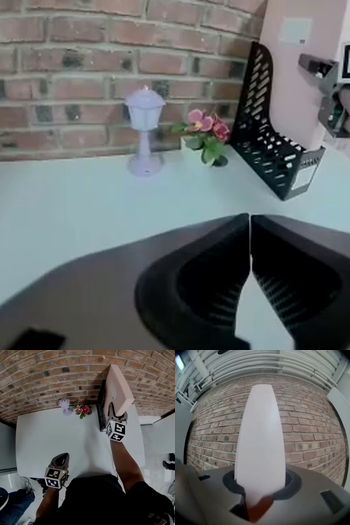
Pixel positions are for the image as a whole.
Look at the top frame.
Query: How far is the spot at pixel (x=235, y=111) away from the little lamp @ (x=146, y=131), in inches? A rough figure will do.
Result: 11 inches
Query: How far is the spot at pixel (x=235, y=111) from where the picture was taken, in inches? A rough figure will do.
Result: 21 inches
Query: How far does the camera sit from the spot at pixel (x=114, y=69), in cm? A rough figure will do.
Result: 40 centimetres
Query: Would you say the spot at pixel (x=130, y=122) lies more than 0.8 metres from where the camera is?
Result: no
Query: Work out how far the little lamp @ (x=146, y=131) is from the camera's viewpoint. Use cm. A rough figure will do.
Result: 42 centimetres
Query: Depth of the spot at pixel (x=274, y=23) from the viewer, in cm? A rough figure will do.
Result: 33 centimetres
